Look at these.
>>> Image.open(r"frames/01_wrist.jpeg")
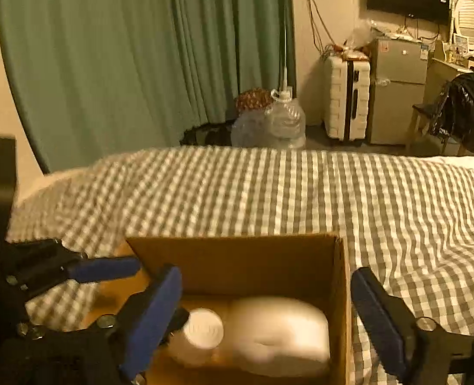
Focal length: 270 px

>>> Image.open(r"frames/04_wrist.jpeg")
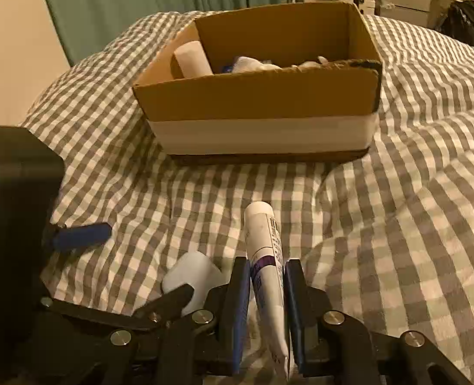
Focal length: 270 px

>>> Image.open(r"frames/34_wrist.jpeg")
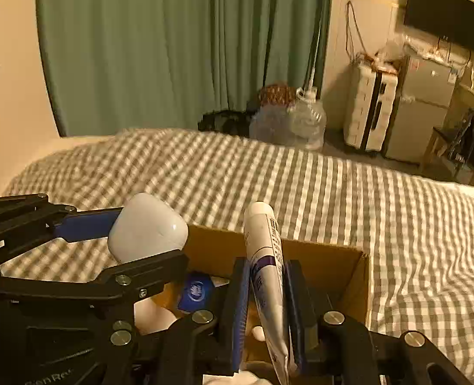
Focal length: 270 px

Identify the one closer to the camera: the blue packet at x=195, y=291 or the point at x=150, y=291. The point at x=150, y=291.
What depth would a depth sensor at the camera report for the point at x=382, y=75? 1.390 m.
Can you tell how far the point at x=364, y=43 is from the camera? 1.633 m.
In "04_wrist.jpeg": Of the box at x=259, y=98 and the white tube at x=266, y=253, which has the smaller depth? The white tube.
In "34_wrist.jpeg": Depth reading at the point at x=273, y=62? 2.057 m.
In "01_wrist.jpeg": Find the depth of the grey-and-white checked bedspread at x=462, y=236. 0.286 m.
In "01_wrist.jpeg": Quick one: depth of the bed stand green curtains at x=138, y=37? 1.343 m.
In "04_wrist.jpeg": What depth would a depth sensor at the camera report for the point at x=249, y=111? 0.216 m.
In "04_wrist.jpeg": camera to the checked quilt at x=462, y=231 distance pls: 0.100 m.
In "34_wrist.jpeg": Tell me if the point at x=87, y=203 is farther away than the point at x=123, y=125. No.
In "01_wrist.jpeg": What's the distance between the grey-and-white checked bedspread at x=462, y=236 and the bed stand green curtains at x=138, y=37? 1.737 m.
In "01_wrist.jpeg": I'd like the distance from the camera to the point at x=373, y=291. 0.092 m.
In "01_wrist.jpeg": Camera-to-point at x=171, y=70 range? 1.883 m.
